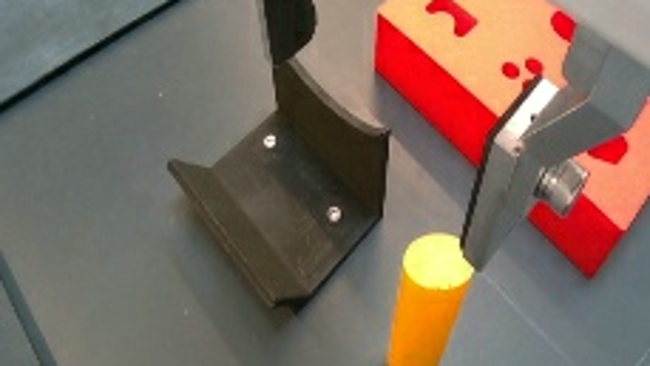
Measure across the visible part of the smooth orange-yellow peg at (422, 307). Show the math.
Physical size ≈ 3.0 cm
Edge pixels: (399, 303), (457, 313)
Size in pixels = √((457 − 399)² + (313 − 303)²) = 59 px
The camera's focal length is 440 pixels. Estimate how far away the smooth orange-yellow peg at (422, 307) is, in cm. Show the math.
Distance = focal length × physical size / size in pixels = 440 × 3.0 / 59 = 22.4 cm
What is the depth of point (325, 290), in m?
0.317
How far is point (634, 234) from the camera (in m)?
0.341
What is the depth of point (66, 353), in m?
0.293
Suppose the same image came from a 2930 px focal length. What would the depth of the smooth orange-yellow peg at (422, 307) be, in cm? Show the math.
Distance = focal length × physical size / size in pixels = 2930 × 3.0 / 59 = 149.0 cm
